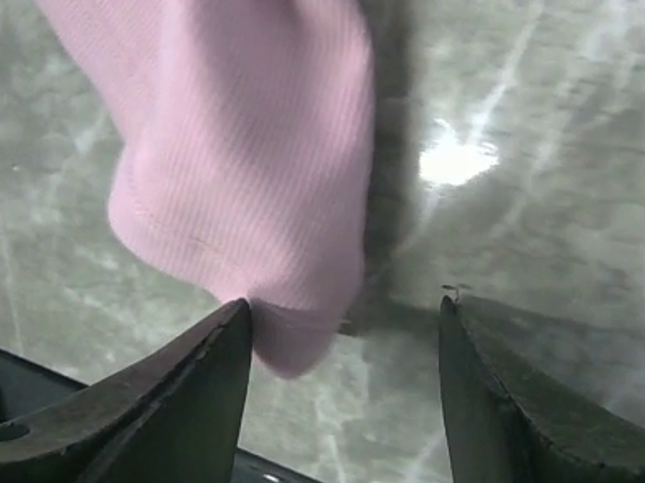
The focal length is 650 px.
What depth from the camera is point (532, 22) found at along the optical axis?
12.0 centimetres

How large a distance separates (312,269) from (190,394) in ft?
0.157

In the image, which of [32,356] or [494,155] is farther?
[32,356]

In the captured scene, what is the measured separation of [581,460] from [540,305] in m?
0.082

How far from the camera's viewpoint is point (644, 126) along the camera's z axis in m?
0.114

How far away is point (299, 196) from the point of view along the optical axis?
0.452 ft

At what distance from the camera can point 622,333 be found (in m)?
0.127

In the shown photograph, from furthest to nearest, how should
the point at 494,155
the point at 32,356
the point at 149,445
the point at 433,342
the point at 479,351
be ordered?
the point at 32,356, the point at 433,342, the point at 494,155, the point at 479,351, the point at 149,445

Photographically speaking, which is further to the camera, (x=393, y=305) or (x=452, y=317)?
(x=393, y=305)

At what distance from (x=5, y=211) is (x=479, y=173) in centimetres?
18.4

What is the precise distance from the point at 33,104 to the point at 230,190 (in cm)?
11.2

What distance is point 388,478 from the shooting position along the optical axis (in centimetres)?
17.5

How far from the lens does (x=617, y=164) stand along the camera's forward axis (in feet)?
0.389

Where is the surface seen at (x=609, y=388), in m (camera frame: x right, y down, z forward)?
(0.060, 0.031, 0.132)

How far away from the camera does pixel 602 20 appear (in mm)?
113

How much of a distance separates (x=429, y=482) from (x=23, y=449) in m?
0.120

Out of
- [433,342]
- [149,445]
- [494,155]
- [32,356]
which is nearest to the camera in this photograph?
[149,445]

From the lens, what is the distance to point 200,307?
0.651 ft

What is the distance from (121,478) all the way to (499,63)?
0.099 metres

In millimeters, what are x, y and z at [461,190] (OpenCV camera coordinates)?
(30, -11, 139)

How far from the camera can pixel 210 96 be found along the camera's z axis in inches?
5.17

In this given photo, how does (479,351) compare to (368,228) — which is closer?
(479,351)

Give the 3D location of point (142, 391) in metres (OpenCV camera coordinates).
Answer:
(-0.026, 0.022, 0.095)
